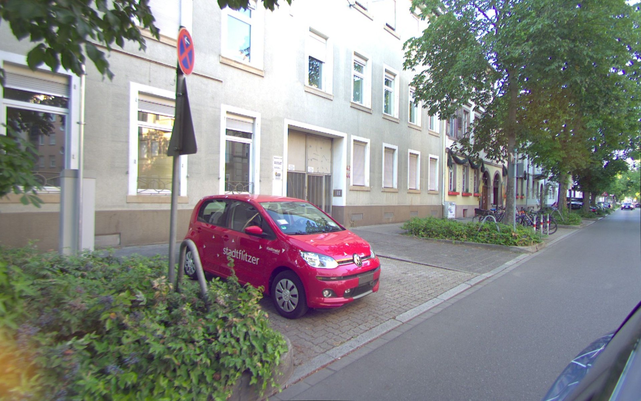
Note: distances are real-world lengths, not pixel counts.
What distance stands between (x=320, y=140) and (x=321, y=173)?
129 cm

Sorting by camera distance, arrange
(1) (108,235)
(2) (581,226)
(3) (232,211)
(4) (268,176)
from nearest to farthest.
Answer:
(3) (232,211) → (1) (108,235) → (4) (268,176) → (2) (581,226)

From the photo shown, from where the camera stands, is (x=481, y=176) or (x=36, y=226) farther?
(x=481, y=176)

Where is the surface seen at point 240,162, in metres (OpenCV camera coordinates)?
(-2.90, -1.25, 12.62)

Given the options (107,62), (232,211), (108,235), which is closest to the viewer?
(107,62)

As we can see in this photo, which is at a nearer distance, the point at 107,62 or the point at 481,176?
the point at 107,62

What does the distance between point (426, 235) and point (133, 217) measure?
9.13m

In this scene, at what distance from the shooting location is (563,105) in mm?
12669

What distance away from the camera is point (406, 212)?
17.5 meters

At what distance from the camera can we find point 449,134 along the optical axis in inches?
854

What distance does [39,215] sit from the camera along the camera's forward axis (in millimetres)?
6729

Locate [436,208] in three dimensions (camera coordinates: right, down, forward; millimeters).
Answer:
(7322, 700, 20171)

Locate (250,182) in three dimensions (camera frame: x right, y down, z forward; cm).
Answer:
(-212, -44, 1070)

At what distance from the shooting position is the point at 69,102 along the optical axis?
7223 millimetres

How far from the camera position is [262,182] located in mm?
10804

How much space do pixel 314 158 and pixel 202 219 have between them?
8.17 meters

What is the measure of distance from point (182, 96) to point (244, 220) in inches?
104

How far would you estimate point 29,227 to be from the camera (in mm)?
6614

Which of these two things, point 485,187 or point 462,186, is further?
point 485,187

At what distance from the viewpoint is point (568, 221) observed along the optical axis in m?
19.7

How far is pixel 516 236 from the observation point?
10019mm

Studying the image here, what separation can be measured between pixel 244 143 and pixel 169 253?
6.06m

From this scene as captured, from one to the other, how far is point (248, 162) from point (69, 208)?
619 cm
